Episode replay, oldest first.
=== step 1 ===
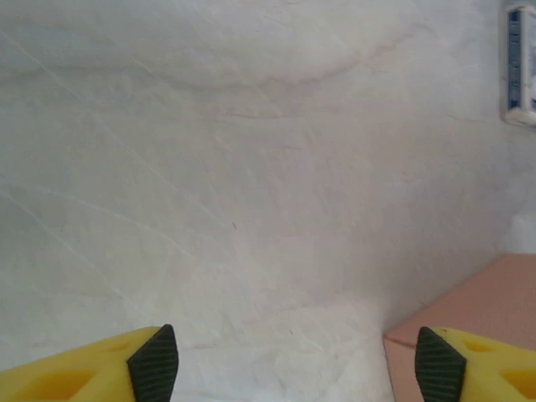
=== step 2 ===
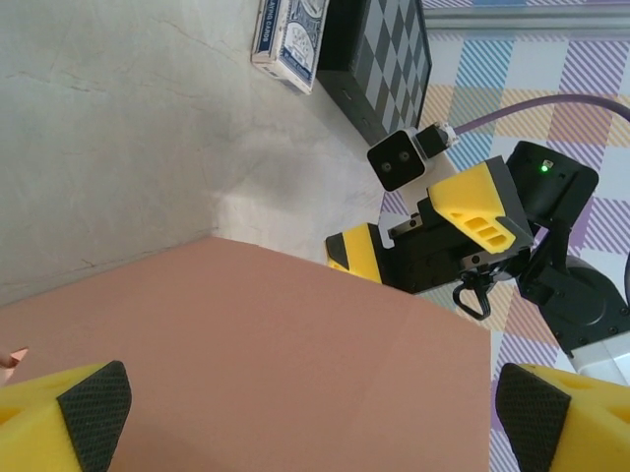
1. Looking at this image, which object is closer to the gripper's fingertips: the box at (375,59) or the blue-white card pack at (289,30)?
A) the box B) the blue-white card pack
B
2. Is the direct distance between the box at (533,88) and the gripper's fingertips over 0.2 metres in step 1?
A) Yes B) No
A
